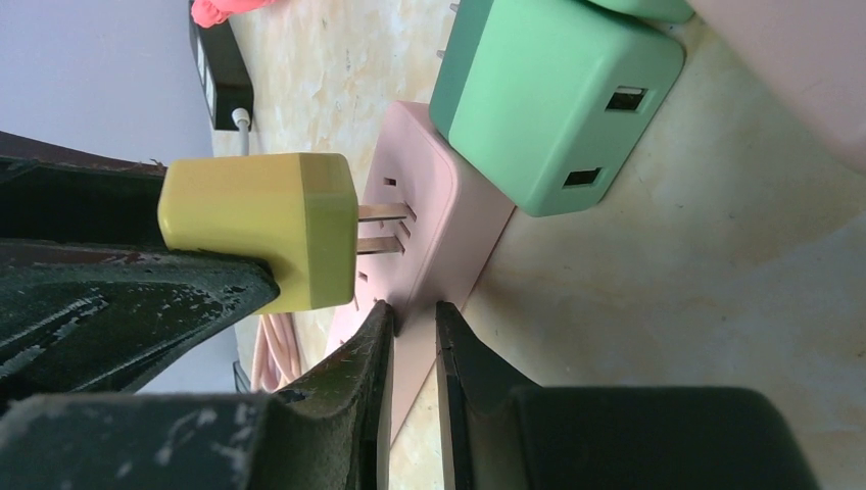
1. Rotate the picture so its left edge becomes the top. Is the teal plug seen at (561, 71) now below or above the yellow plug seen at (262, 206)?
Below.
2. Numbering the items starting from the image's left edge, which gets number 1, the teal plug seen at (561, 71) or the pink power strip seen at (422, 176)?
The pink power strip.
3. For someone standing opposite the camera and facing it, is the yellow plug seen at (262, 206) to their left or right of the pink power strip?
Right.
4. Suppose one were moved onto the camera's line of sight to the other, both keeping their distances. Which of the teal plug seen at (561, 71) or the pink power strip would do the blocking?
The teal plug.
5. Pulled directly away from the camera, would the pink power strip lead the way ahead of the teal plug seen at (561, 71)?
Yes.
